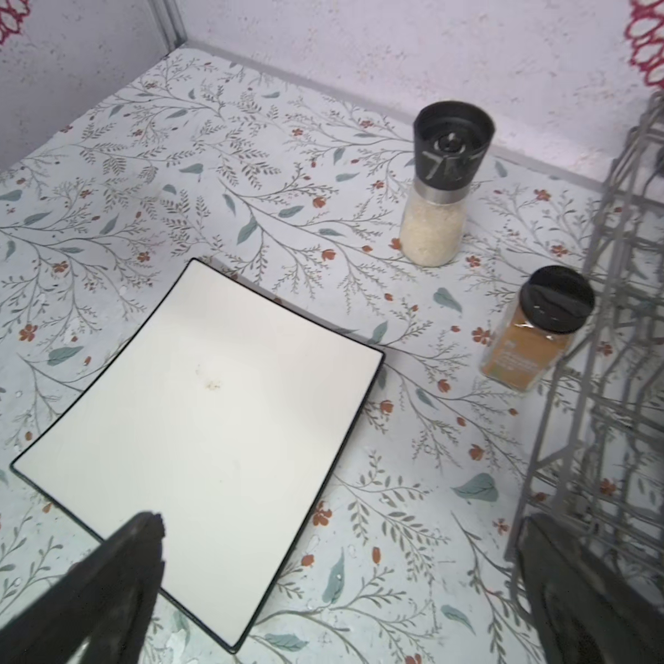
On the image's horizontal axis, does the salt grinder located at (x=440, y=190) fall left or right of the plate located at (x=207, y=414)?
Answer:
right
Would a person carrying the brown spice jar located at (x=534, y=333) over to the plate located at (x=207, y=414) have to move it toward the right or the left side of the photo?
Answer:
left
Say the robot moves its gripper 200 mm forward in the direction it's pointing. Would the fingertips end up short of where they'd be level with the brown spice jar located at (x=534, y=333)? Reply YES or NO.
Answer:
NO
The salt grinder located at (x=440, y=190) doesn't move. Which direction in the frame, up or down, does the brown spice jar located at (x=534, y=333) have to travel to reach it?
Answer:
up
